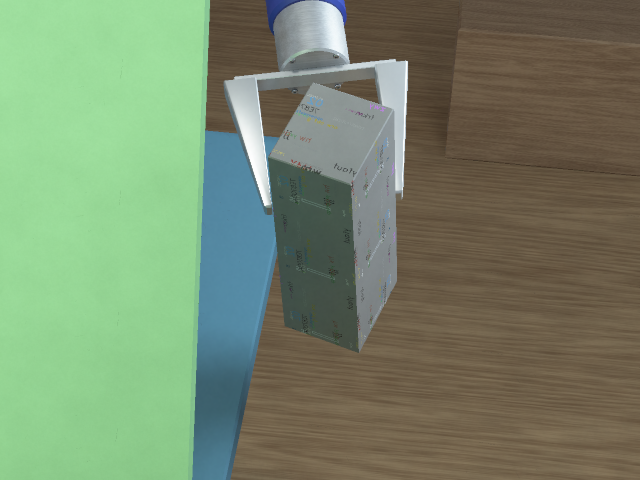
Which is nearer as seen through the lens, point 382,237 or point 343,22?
point 382,237

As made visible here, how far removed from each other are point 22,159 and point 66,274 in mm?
67

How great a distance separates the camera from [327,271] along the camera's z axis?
1468 mm

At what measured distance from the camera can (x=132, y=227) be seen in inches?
39.55

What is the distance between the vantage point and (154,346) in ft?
3.408

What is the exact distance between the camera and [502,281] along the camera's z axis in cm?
329.6

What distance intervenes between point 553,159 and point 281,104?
0.534 metres

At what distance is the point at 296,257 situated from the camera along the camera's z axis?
4.827ft

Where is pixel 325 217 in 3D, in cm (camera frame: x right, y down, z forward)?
(0.4, -1.6, 141.3)

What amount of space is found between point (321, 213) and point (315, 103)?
77 mm

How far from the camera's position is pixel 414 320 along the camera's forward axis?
317.6 centimetres

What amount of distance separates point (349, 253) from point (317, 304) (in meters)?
0.087

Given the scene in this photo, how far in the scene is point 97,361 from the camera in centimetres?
104.6

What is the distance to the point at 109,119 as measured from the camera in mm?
976

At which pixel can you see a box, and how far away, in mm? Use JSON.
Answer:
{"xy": [335, 215], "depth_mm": 1406}

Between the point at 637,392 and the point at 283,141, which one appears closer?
the point at 283,141

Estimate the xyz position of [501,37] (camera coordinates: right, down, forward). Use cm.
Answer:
(31.7, -35.4, 353.0)

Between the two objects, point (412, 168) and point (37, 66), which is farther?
point (412, 168)
